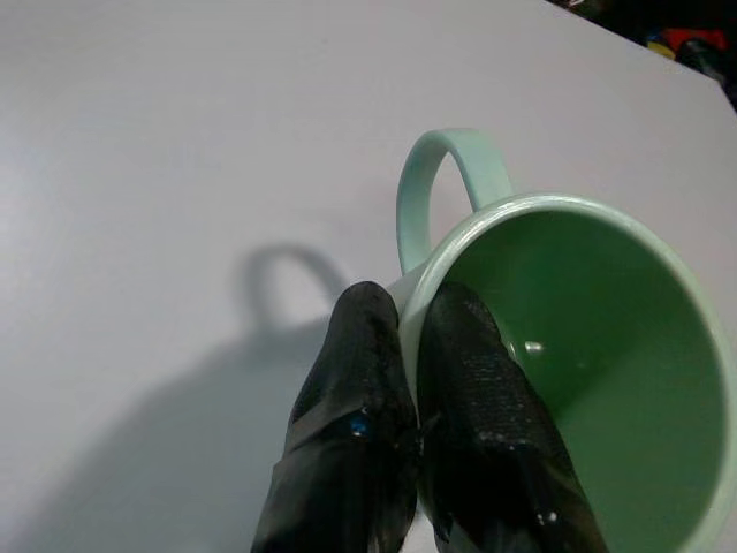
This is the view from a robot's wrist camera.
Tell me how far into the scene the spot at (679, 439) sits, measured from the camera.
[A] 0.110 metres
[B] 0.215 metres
A
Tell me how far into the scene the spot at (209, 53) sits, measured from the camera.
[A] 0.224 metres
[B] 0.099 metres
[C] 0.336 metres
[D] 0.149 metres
A
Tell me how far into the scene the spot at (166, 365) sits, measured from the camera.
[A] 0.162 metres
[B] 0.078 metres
A
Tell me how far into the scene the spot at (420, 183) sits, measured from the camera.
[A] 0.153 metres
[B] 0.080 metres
A
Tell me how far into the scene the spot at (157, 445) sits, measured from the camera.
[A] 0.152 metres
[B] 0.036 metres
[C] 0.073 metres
A
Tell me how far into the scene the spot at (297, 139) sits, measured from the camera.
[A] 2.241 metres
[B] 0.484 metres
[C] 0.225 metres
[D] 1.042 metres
C
